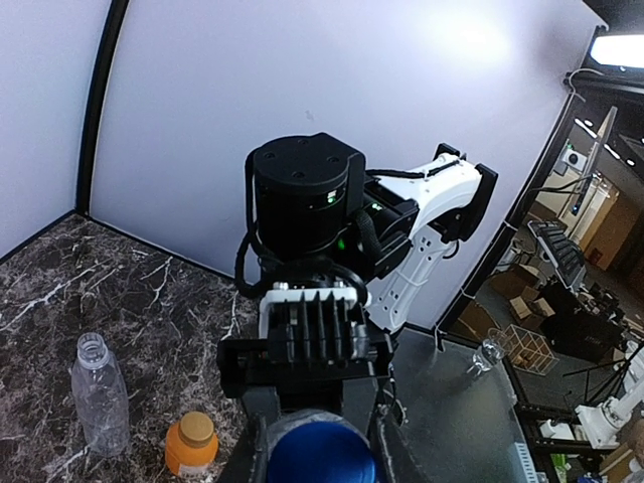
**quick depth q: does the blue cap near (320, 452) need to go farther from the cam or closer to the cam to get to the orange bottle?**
Farther.

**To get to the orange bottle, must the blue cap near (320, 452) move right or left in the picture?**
Left.

